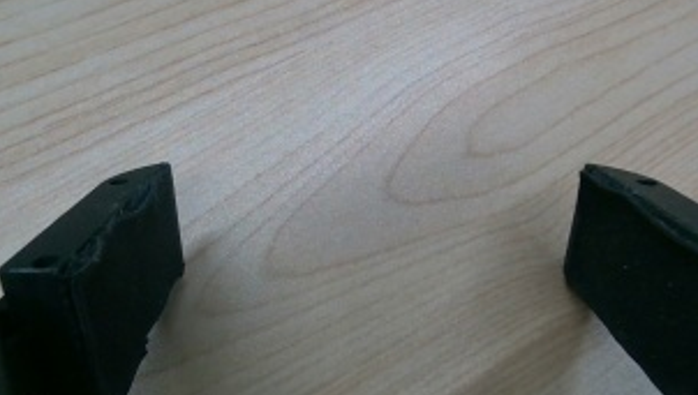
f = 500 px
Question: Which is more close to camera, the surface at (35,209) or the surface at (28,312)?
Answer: The surface at (28,312).

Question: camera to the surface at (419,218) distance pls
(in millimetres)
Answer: 107 millimeters.

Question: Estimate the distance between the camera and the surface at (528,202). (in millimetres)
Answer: 108 millimeters.

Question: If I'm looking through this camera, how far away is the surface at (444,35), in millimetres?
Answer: 128 millimeters.

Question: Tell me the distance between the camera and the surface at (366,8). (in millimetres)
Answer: 132 millimeters.

